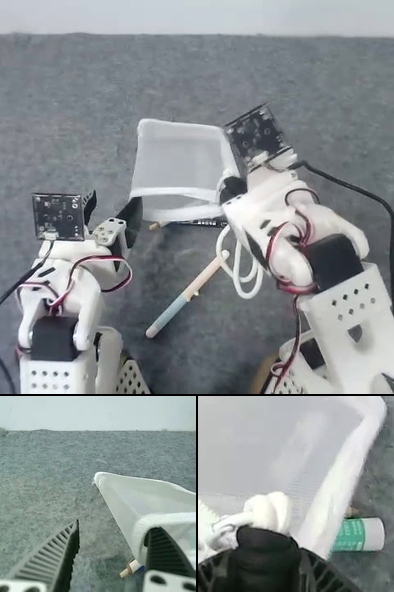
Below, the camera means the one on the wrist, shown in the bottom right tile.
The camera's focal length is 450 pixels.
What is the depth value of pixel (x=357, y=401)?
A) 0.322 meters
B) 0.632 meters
A
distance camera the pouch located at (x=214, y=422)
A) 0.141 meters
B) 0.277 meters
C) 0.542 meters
B
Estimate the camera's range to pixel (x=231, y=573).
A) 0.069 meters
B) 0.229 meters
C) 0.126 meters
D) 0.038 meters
C
